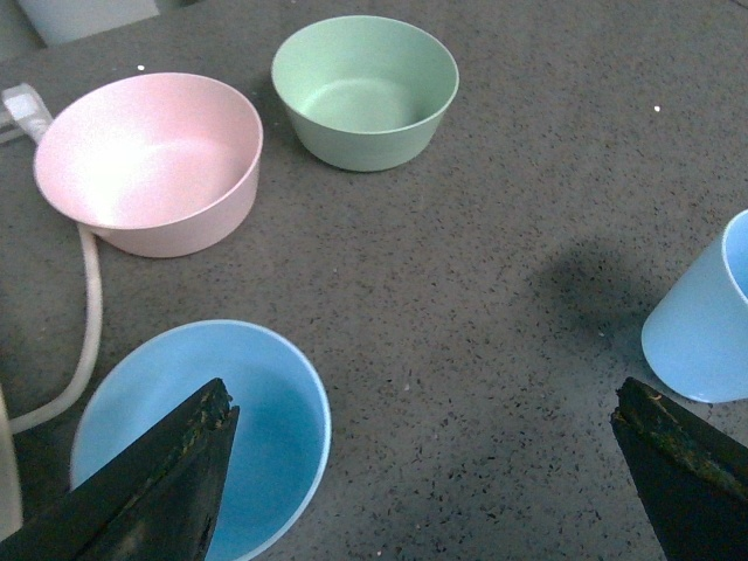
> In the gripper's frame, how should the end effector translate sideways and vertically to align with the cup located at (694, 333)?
5.2 inches to the right, 2.0 inches down
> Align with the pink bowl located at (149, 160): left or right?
left
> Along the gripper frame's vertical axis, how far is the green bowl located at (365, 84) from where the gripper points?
1.0 inches up
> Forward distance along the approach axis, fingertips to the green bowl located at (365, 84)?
12.0 inches
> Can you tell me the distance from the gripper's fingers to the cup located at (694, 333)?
6.6 inches
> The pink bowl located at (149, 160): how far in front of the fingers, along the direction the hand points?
9.0 inches
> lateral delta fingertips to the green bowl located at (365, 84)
0.6 inches to the left
